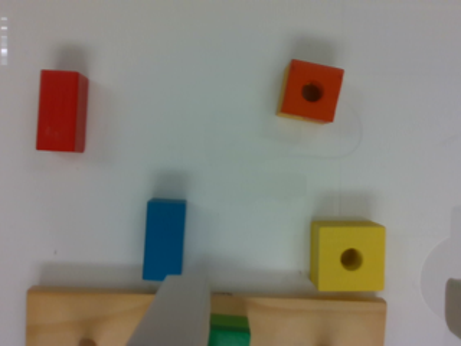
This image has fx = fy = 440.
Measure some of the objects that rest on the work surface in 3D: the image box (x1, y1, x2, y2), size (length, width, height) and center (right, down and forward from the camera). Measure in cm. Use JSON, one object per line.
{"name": "red rectangular block", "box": [36, 71, 88, 153], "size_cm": [5.9, 3.0, 2.8], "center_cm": [-12.6, -4.6, 34.2]}
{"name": "orange cube", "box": [277, 59, 344, 123], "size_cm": [4.3, 4.2, 3.0], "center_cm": [5.9, -6.1, 34.4]}
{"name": "yellow cube", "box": [310, 221, 386, 291], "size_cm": [5.3, 5.2, 3.0], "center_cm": [9.0, 6.3, 35.1]}

